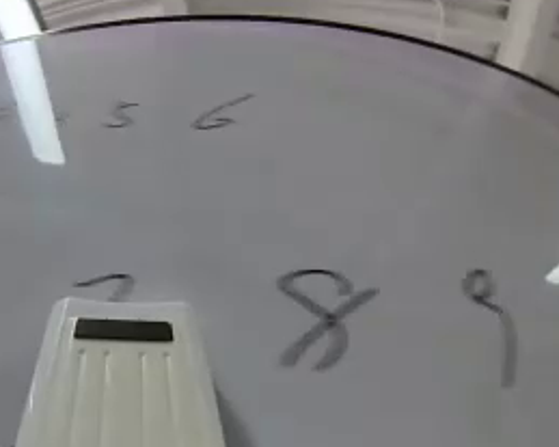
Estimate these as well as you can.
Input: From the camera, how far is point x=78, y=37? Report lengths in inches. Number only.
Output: 14.6
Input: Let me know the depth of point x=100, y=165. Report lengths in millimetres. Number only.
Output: 187
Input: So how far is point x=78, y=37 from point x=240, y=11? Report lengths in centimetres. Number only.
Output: 127.4
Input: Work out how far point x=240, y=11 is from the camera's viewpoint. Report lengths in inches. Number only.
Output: 56.5
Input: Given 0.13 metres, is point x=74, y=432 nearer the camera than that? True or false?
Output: true
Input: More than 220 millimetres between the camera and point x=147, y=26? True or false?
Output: true
